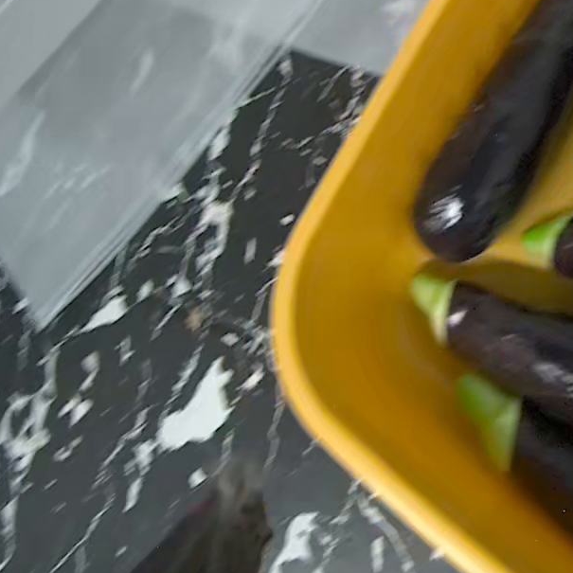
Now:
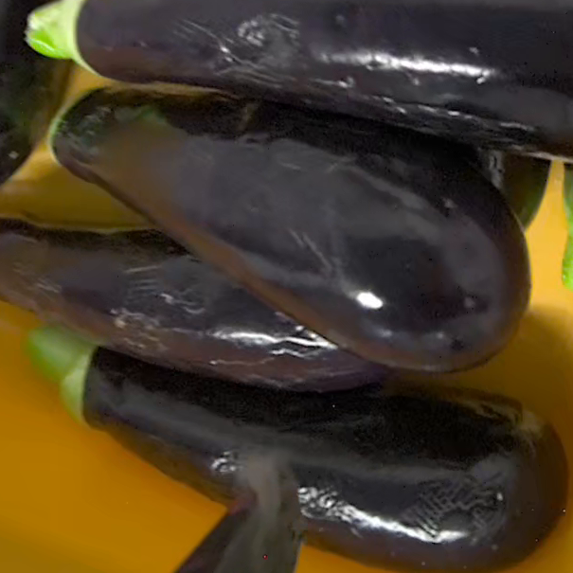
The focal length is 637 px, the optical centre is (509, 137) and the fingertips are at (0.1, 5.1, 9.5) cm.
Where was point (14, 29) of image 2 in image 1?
[524, 163]
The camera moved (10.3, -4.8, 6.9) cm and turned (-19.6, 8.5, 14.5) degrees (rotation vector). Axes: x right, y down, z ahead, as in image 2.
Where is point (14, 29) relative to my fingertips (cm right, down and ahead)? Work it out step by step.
Same point in image 1: (524, 163)
Lens distortion: small
Without the rotation = (524, 163) rotated by (19.6, -8.5, -14.5) degrees = (405, -52)
Parallax in x = 405 - 14 = 391 px
Pixels from centre = 405 - 509 = -104 px
Depth = (focal length · move right - pixels from centre · move ahead) / parallax = (637 · 10.3 - (-104) · 6.9) / 391 = (6561.1 - (-717.6)) / 391 = 7278.7 / 391 = 18.6 cm
Right of the camera ≈ -14.5 cm
Down from the camera ≈ -2.9 cm
Offset = (right, down, depth) - fingertips = (-14.5, -2.9, 18.6) - (0.1, 5.1, 9.5) = (-14.6, -8.0, 9.1) cm
Between the fingers? no
